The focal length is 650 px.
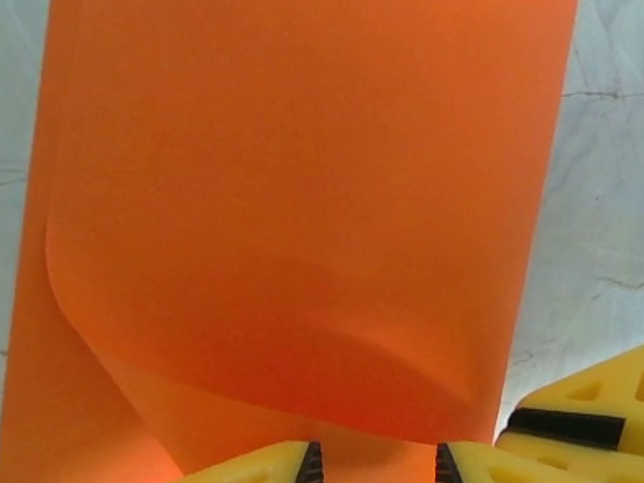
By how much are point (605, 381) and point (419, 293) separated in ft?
0.13

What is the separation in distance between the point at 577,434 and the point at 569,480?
1.73 inches

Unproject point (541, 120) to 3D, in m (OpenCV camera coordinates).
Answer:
(0.046, -0.025, 0.131)

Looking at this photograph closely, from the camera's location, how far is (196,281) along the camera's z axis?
4.02 inches

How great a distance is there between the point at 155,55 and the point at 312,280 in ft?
0.14

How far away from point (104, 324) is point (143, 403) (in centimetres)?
1.5

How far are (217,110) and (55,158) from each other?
0.02m

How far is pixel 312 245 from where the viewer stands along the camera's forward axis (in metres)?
0.11

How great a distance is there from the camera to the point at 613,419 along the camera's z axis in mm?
108

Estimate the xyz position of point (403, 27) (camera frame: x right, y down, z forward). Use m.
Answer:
(0.014, -0.037, 0.110)

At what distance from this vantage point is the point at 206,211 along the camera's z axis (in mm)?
100

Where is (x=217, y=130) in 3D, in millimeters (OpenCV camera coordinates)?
(-16, -17, 98)

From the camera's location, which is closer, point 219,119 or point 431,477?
point 219,119

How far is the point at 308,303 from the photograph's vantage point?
0.11 metres

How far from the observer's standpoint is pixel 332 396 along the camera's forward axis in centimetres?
12.0

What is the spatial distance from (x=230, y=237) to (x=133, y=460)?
0.04 meters

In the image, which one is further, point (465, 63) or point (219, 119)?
point (465, 63)

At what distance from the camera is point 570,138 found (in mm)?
138

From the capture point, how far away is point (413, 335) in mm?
124

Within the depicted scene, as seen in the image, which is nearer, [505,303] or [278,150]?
[278,150]

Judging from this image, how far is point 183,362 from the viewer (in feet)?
0.34
